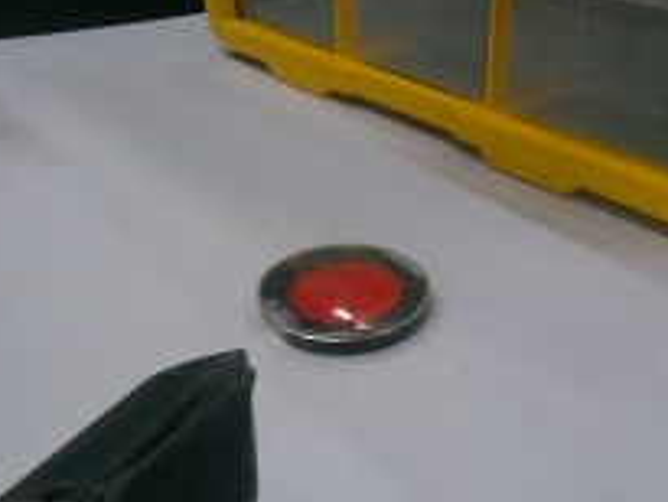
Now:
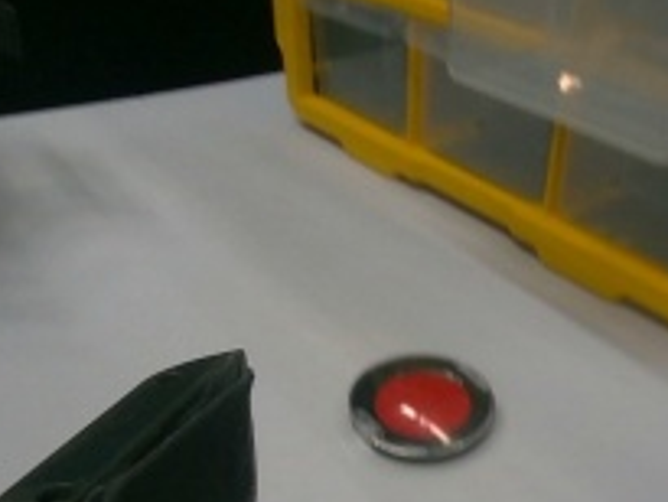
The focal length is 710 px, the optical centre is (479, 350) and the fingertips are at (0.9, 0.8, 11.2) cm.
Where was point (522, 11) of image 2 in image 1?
out of view
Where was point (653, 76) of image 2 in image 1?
out of view
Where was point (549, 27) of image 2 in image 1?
out of view
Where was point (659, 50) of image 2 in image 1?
out of view
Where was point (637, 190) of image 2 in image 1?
[589, 89]
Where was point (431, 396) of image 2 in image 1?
[357, 283]
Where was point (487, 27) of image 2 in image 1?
out of view
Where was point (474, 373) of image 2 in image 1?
[407, 260]
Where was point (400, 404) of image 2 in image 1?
[320, 293]
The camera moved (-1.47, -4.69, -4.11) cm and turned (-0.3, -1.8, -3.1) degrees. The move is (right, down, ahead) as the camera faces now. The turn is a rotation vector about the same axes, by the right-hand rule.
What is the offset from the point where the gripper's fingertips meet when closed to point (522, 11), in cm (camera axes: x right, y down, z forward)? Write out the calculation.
In image 1: out of view, so can't triangulate
Depth: about 26.2 cm
Right of the camera = (x - centre x) * depth / focal length = (522 - 479) * 26.2 / 710 = 1.6 cm
Down from the camera = (y - centre y) * depth / focal length = (11 - 350) * 26.2 / 710 = -12.5 cm
Offset = (right, down, depth) - fingertips = (1.6, -12.5, 26.2) - (0.9, 0.8, 11.2) = (0.7, -13.3, 15.0) cm
Between the fingers? no
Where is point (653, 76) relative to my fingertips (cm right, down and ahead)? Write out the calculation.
In image 1: out of view, so can't triangulate
Depth: about 23.6 cm
Right of the camera = (x - centre x) * depth / focal length = (653 - 479) * 23.6 / 710 = 5.8 cm
Down from the camera = (y - centre y) * depth / focal length = (76 - 350) * 23.6 / 710 = -9.1 cm
Offset = (right, down, depth) - fingertips = (5.8, -9.1, 23.6) - (0.9, 0.8, 11.2) = (4.9, -9.9, 12.4) cm
Between the fingers? no
